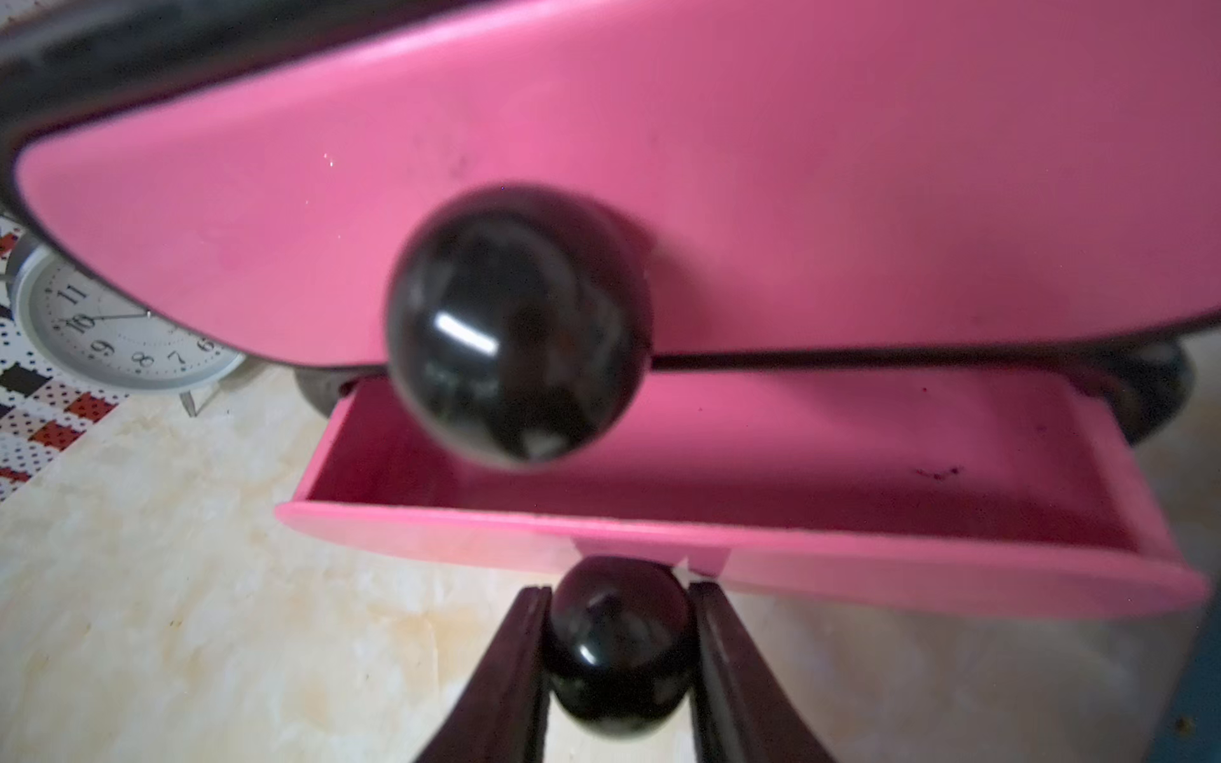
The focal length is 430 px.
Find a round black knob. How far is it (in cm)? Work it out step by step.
Location: (620, 639)
Endpoints: (548, 637), (697, 657)
Apparent size = √((697 − 548)² + (657 − 637)²) = 150 px
Actual size ≈ 2.7 cm
Depth = focal length × actual size ÷ apparent size = 430 × 2.7 ÷ 150 = 7.7 cm
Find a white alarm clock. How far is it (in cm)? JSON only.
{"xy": [112, 345], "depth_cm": 26.8}
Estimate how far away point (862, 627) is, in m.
0.15
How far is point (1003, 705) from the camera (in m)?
0.13
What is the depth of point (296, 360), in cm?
9.1
